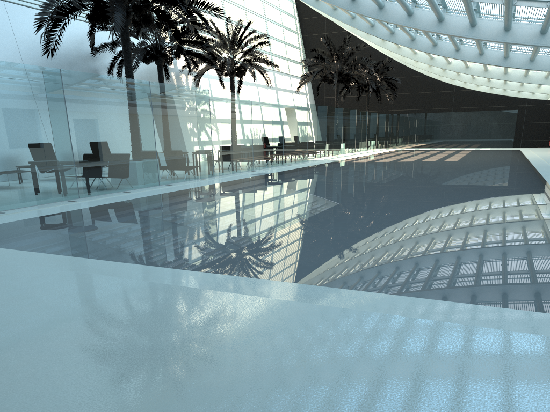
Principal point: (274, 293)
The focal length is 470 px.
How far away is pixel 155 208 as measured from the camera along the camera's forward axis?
30.1 feet

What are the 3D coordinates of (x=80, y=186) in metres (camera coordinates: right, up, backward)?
(-4.35, 2.37, -10.47)

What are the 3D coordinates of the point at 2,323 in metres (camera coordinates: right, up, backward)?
(-2.01, -0.22, -3.46)

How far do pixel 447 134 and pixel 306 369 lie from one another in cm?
3812

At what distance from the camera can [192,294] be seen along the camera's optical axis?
4.02 metres

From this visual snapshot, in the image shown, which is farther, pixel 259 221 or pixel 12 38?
pixel 12 38

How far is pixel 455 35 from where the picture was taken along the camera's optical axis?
14122 millimetres

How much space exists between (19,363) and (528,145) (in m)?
40.2

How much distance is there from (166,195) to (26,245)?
5.31m

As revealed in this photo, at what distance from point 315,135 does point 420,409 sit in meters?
22.6

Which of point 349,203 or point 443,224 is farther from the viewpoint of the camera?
point 349,203

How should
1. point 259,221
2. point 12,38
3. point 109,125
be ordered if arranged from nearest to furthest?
point 259,221, point 109,125, point 12,38

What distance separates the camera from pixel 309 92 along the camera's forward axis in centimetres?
3995

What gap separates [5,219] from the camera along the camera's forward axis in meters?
8.19

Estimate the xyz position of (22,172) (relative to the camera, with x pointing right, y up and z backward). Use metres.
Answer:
(-4.93, 2.36, -9.16)

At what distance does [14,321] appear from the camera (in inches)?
137

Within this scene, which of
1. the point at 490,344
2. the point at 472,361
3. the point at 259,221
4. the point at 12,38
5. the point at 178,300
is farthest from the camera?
the point at 12,38

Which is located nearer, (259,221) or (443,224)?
(443,224)

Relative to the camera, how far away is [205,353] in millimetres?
2923

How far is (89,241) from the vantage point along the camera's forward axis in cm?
634

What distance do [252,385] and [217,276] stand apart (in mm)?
2254

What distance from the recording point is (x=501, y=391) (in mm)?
2433

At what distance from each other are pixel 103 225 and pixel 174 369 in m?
5.50
